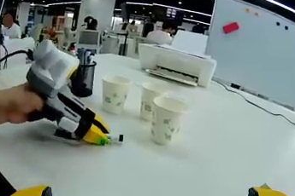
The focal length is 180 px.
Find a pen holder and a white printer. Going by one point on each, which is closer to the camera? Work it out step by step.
Pen holder: at (83, 77), depth ≈ 48.4 cm
White printer: at (176, 62), depth ≈ 92.9 cm
Comparison: 48.4 < 92.9
Answer: pen holder
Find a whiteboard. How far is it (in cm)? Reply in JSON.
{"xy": [264, 48], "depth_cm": 100.0}
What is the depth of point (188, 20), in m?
4.878
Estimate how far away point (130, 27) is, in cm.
368.7
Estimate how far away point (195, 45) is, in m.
1.119
